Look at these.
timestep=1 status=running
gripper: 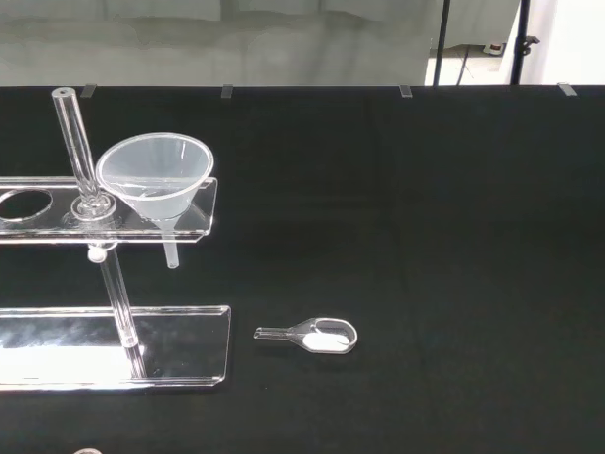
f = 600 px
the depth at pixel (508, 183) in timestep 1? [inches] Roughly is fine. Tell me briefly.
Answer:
33 inches or so.
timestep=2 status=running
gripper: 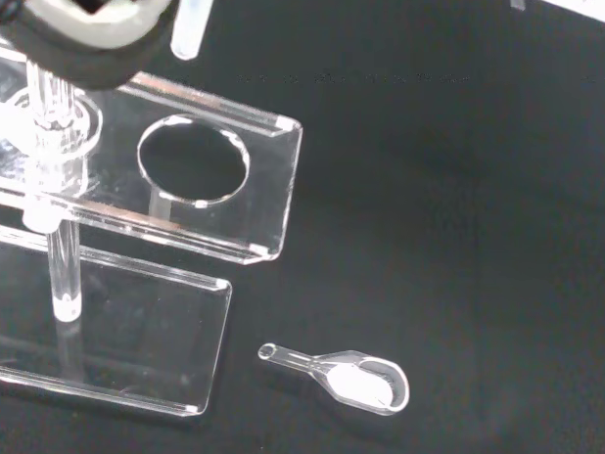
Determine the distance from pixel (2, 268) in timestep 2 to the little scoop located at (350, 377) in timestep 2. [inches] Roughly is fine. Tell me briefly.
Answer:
Around 9 inches.
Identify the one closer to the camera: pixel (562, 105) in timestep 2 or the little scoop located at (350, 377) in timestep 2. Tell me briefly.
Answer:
Going with the little scoop located at (350, 377) in timestep 2.
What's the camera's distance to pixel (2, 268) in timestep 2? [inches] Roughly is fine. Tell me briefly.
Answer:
15 inches.
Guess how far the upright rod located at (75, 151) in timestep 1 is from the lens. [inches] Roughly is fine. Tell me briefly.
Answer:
The upright rod located at (75, 151) in timestep 1 sits about 18 inches away.
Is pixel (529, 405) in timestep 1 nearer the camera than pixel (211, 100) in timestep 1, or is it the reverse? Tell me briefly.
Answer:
Pixel (529, 405) in timestep 1 is closest.
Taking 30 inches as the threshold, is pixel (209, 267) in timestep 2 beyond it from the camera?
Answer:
nope
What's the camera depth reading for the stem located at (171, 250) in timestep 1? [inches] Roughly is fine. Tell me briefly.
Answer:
Maybe 21 inches.
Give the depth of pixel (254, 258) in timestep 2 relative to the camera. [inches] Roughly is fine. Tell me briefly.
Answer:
Somewhere near 9 inches.
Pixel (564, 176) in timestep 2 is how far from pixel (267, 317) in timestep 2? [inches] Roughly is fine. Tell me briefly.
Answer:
I'd say 14 inches.
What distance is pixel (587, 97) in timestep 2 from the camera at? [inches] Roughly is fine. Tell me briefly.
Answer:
Depth: 27 inches.
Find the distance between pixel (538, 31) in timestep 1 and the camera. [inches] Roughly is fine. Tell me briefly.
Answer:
Around 56 inches.
